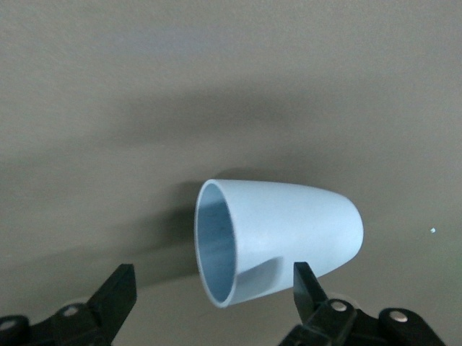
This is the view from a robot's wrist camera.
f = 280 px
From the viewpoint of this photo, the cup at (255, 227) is 15 cm away.
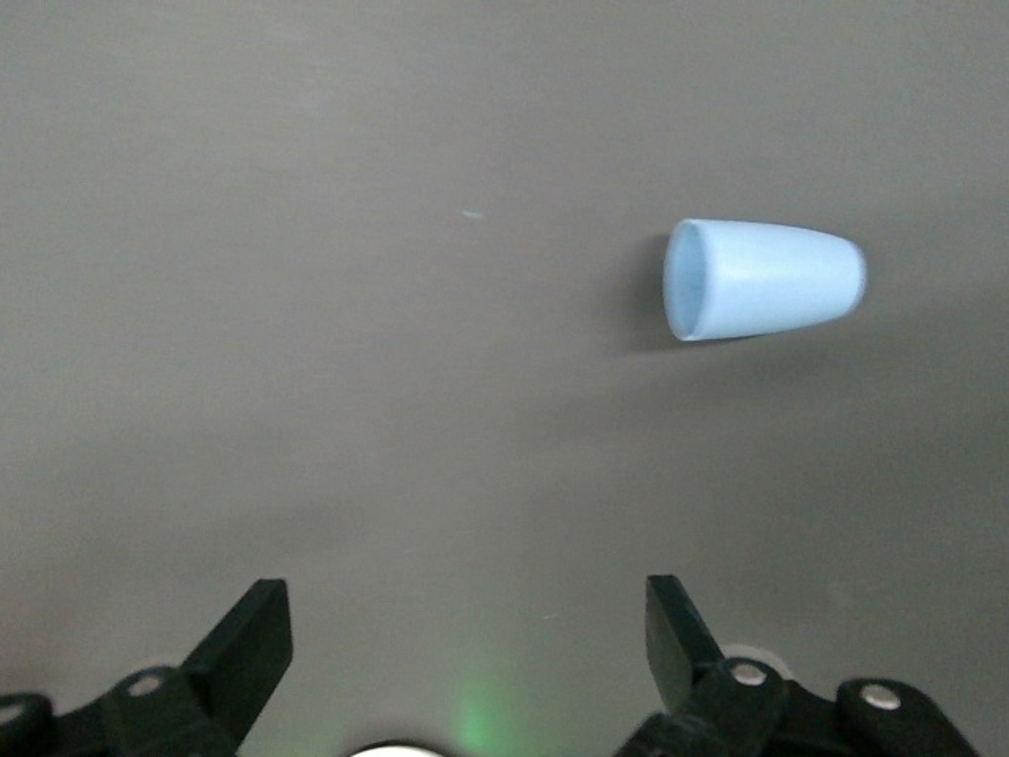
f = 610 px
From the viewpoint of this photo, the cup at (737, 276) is 36 cm away.
